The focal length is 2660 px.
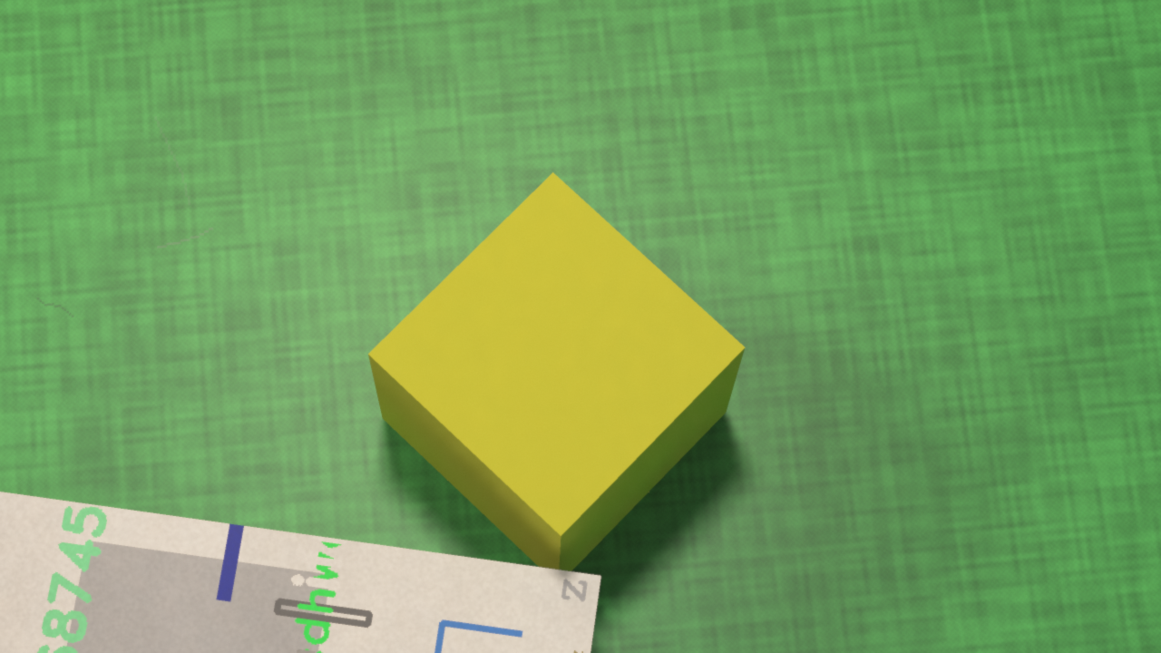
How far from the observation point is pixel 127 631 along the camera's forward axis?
16.79 inches

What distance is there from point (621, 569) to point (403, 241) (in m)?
0.071

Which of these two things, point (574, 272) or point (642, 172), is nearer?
point (574, 272)

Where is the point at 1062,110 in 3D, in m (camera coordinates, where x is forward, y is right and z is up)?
(0.483, 0.088, 0.039)

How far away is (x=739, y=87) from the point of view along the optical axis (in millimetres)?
483

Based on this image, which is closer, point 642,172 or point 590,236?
point 590,236

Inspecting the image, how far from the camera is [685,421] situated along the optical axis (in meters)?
0.433

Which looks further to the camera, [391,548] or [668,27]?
[668,27]

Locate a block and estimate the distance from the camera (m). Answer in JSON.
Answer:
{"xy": [555, 376], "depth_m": 0.424}

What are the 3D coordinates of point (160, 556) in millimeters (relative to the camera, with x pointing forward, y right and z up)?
(430, -68, -37)

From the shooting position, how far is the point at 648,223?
476 mm

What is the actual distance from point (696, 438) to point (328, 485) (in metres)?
0.064

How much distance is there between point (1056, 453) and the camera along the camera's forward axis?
466mm

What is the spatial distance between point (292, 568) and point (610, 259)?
0.072 meters

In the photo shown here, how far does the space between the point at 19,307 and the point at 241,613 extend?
7.9 centimetres

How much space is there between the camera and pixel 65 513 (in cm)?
43.2

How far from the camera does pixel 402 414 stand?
44.5 cm

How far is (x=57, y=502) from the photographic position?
0.432m
